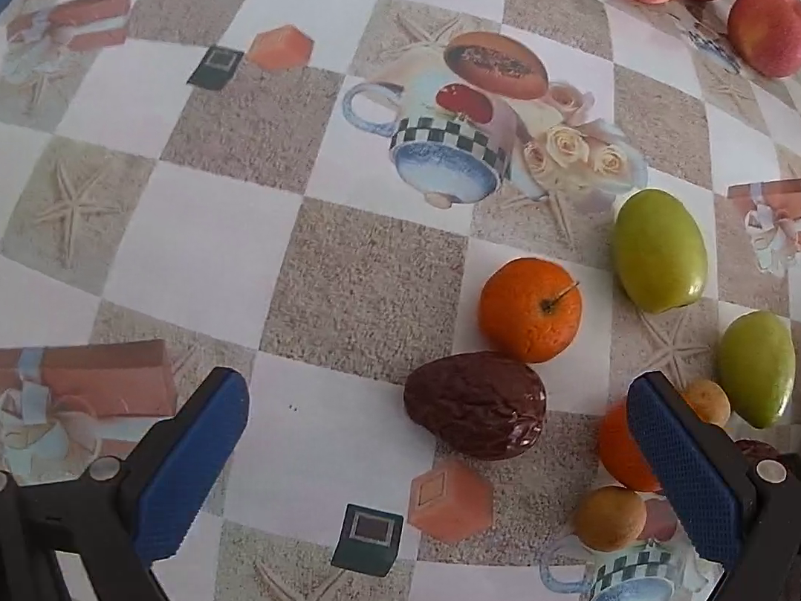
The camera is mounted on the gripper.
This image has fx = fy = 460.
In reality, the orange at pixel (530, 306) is 34 mm wide.
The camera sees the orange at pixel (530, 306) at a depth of 143 mm.
